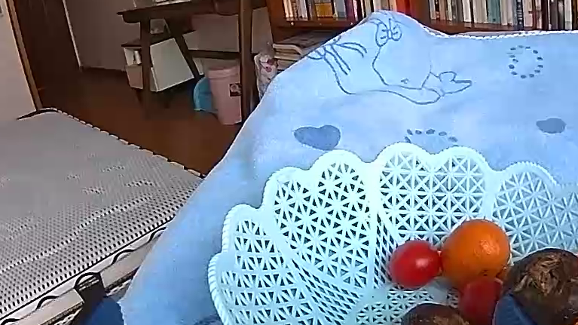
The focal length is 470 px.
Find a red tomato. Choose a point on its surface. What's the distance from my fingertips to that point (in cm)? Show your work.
Where the fingertips would meet: pixel (303, 289), depth ≈ 13.1 cm
Red tomato: pixel (415, 261), depth ≈ 23.1 cm
Forward = object depth - fingertip depth = 23.1 - 13.1 = 10.0 cm
Right of the fingertips ≈ 5.7 cm
Down from the fingertips ≈ 1.3 cm
Distance = √(forward² + right² + down²) = √(10.0² + 5.7² + 1.3²) = 11.6 cm
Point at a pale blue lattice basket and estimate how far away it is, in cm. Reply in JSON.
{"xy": [307, 302], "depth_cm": 21.2}
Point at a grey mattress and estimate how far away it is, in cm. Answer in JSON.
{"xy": [47, 200], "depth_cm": 119.5}
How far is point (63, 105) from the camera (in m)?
3.660
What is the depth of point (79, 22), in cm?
464.1
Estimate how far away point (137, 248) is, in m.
0.955
